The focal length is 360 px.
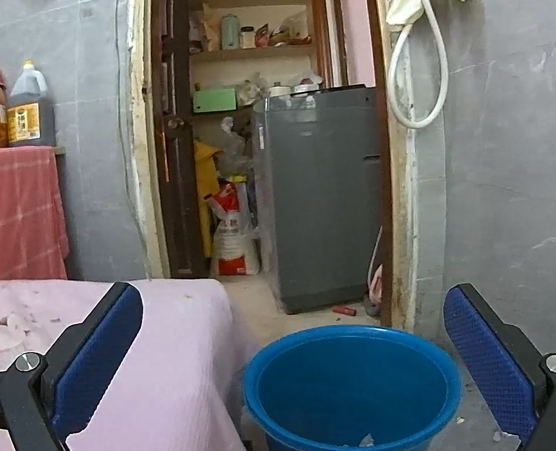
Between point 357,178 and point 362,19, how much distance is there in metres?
0.838

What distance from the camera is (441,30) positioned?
811 mm

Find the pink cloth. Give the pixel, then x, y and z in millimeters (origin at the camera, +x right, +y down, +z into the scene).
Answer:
[151, 406], at (-107, 157, 268)

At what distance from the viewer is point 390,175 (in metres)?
1.016

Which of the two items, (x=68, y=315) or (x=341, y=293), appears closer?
(x=68, y=315)

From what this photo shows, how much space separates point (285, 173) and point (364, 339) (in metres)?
0.856

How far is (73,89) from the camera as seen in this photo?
2.701 ft

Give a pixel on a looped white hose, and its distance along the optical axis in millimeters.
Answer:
(416, 82), 893 millimeters

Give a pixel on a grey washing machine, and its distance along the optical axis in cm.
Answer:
[322,200], 133.7 cm

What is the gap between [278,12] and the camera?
203.0 centimetres

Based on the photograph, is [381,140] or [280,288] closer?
[381,140]

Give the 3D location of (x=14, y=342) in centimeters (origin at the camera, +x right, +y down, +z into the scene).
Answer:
(-30.3, 14.7, 32.2)

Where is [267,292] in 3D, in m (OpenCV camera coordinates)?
(-0.050, 0.315, 1.670)

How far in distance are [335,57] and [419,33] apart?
119.0cm

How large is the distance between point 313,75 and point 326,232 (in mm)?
1202

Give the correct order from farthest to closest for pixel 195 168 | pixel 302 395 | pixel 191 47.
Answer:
pixel 191 47, pixel 195 168, pixel 302 395

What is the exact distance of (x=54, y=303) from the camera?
1.515 feet

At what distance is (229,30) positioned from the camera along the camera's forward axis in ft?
6.503

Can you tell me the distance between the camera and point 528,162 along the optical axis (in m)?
0.593

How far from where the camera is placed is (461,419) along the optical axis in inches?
29.32
